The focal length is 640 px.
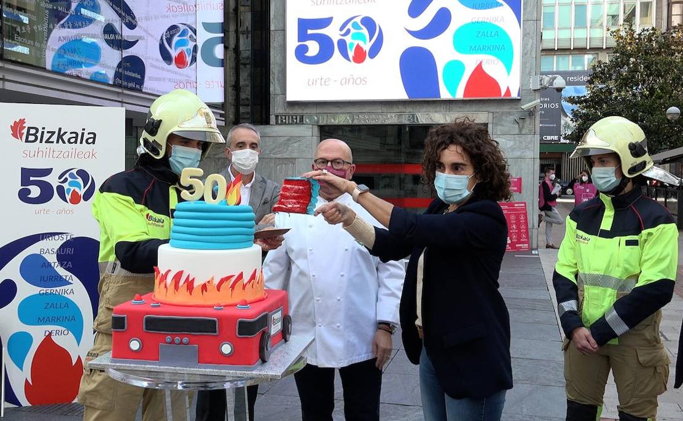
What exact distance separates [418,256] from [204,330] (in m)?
1.16

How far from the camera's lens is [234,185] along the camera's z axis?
101 inches

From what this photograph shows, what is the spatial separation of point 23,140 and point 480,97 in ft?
40.1

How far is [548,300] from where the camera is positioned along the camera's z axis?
31.8 ft

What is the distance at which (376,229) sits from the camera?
2.98 metres

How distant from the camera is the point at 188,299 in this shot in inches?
91.6

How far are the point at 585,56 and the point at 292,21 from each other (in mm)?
47179

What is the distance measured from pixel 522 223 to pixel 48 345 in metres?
11.6

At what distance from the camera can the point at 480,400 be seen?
9.16 feet

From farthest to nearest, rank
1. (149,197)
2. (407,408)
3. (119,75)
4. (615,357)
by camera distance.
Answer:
(119,75) → (407,408) → (615,357) → (149,197)

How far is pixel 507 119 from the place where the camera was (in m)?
15.4

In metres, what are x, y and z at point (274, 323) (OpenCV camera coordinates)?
(-0.26, 0.44, 2.46)

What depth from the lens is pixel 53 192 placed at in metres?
5.10

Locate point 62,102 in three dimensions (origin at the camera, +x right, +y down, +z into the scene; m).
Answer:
(-4.44, -1.71, 9.98)

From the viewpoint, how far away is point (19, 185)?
16.3ft

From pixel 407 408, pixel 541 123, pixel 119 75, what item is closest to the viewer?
pixel 407 408

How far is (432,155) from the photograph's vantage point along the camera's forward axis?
303cm

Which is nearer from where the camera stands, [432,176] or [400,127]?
[432,176]

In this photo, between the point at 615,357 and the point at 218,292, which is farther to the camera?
the point at 615,357

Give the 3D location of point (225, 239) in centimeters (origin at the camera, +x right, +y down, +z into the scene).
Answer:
(-44, 11, 240)

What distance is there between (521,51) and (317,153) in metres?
12.9

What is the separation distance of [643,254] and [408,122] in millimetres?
12764

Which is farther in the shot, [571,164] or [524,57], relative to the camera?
[571,164]
